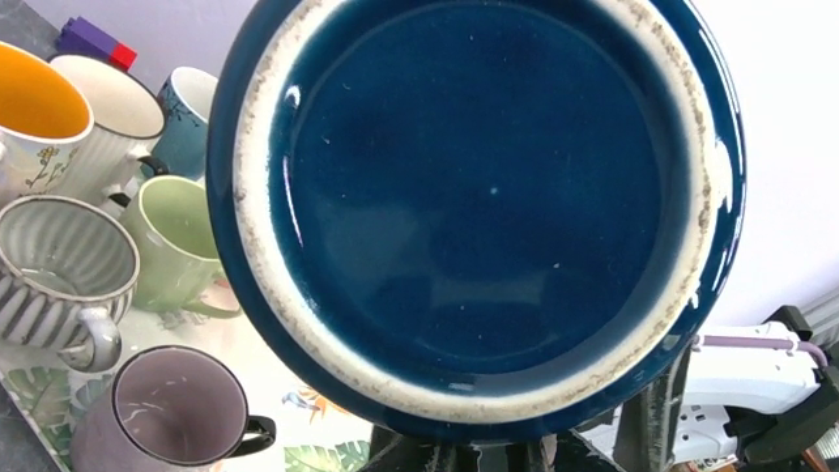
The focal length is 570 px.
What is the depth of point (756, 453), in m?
0.492
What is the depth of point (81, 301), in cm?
37.1
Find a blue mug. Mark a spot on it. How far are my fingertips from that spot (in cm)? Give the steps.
Where the fingertips would meet: at (492, 386), depth ≈ 14.9 cm
Blue mug: at (476, 170), depth ≈ 8.9 cm
Ahead = object depth - fingertip depth = 8.9 - 14.9 = -6.0 cm
Right of the fingertips ≈ -0.2 cm
Down from the fingertips ≈ -4.1 cm
Straight-line distance = √(ahead² + right² + down²) = √((-6.0)² + (-0.2)² + (-4.1)²) = 7.3 cm
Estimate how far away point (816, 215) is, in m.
0.706
